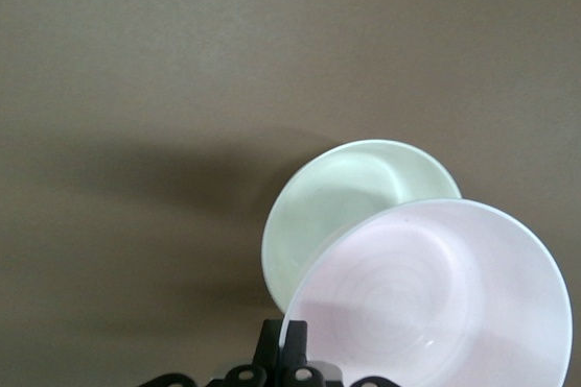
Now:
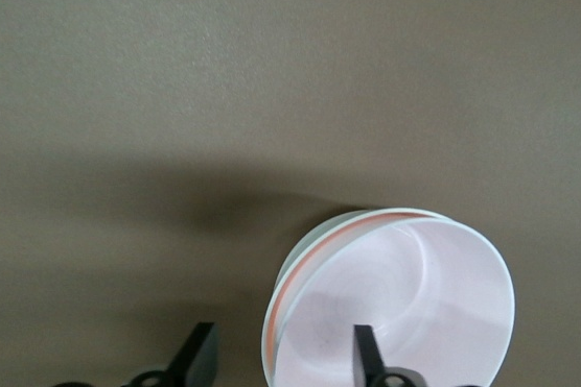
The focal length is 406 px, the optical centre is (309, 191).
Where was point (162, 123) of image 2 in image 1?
[191, 61]
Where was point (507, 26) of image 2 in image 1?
[493, 3]
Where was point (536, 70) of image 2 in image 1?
[515, 45]
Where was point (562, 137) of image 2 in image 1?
[533, 106]
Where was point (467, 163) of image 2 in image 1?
[448, 121]
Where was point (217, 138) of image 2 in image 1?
[237, 78]
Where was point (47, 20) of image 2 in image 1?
out of view
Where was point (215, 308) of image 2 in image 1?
[224, 226]
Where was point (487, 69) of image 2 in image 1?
[472, 40]
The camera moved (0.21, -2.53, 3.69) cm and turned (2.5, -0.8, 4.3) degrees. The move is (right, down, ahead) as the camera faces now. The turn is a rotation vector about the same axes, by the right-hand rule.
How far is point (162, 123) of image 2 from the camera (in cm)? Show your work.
Match in image 1: (191, 61)
Lens distortion: small
Without the rotation = (191, 61) rotated by (-2.5, 0.8, -4.3) degrees = (190, 90)
Parallax in y = 90 − 123 = -33 px
Pixels from centre = 90 − 191 = -101 px
Depth = (focal length × move down − pixels from centre × move ahead) ÷ parallax = (406 × (-2.53) − (-101) × 3.69) ÷ (-33) = (-1027.18 − (-372.69)) ÷ (-33) = -654.49 ÷ (-33) = 19.8 cm
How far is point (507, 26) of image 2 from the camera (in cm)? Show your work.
Match in image 1: (493, 3)
Lens distortion: small
Without the rotation = (493, 3) rotated by (-2.5, 0.8, -4.3) degrees = (482, 10)
Parallax in x = 482 − 507 = -25 px
Pixels from centre = 482 − 309 = 173 px
Depth = (focal length × move right − pixels from centre × move ahead) ÷ parallax = (406 × 0.21 − 173 × 3.69) ÷ (-25) = (85.26 − 638.37) ÷ (-25) = -553.11 ÷ (-25) = 22.1 cm
